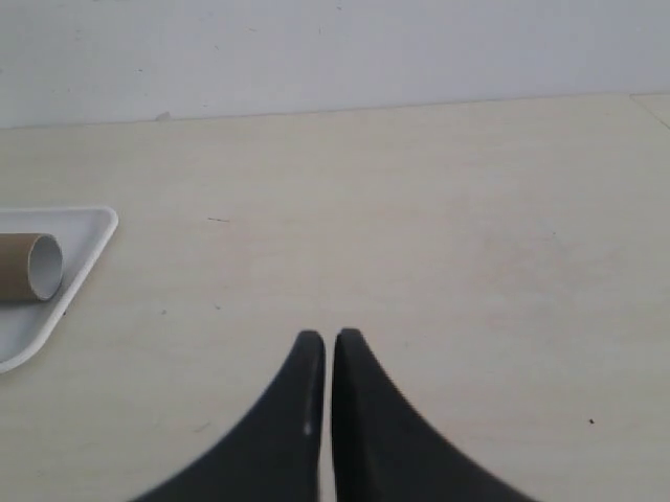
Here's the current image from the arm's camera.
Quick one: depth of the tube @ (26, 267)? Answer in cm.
38.7 cm
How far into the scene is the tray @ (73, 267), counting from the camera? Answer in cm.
43.7 cm
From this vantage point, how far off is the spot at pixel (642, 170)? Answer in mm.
514 mm
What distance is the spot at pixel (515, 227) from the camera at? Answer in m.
0.449 m
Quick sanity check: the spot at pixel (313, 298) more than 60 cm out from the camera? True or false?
false
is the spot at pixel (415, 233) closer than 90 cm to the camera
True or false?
true
